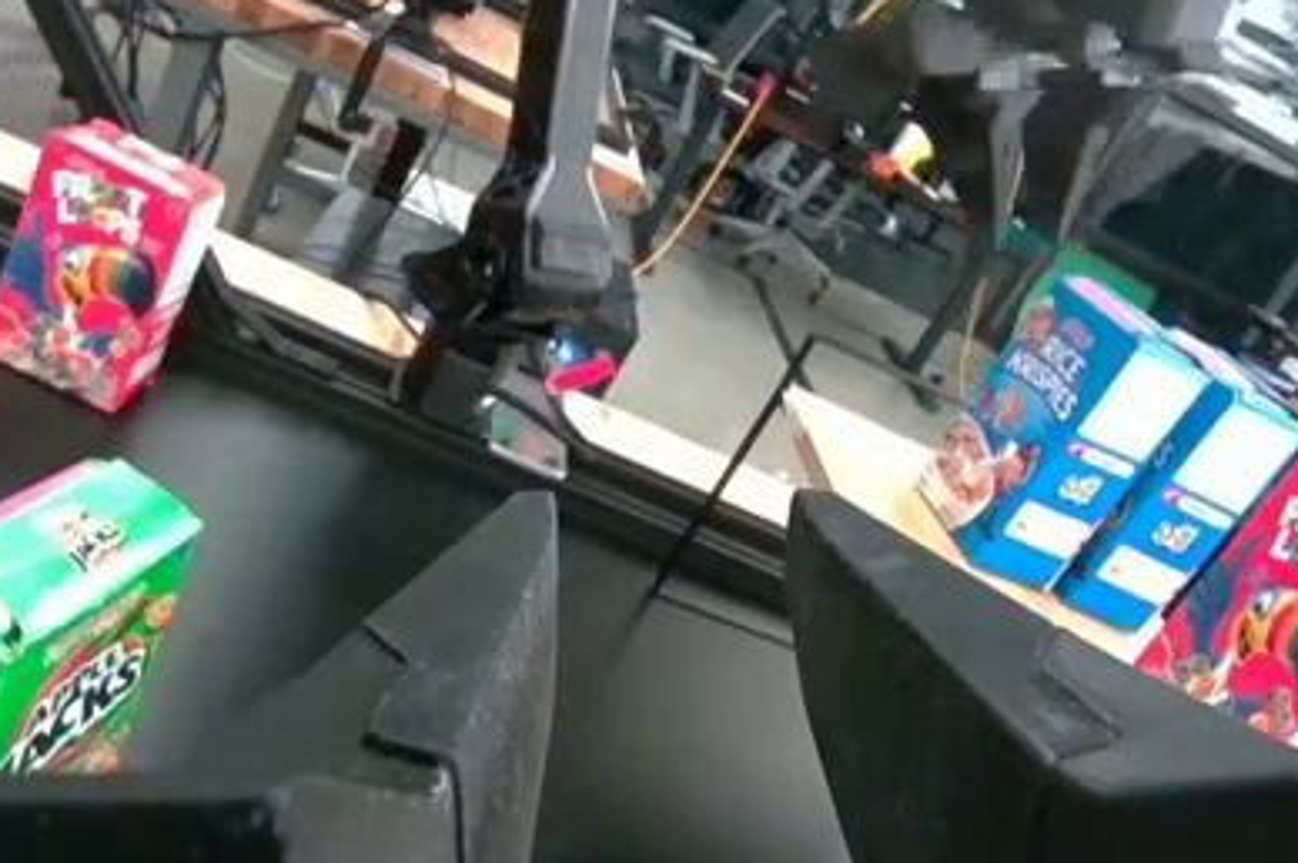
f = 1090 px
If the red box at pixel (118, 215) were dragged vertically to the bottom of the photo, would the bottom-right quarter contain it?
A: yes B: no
B
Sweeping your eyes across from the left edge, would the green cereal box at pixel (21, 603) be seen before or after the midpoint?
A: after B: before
B
